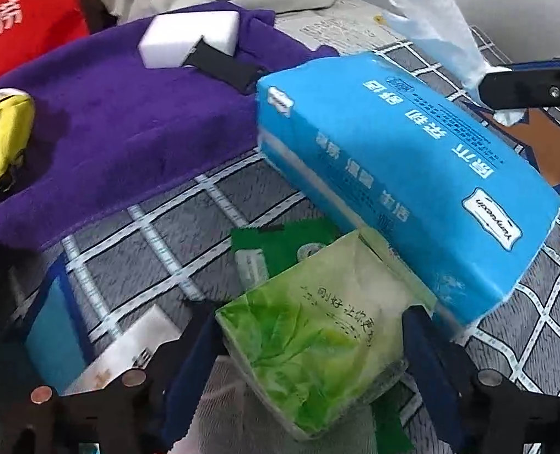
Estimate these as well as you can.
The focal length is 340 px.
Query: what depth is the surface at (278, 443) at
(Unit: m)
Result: 0.115 metres
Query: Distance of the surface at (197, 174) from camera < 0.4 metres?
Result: Yes
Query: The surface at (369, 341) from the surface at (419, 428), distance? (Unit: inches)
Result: 2.1 inches
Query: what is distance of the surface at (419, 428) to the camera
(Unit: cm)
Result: 11.6 centimetres
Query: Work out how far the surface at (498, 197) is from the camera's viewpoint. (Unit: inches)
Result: 4.7 inches
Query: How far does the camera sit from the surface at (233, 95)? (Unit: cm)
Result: 24.1 centimetres
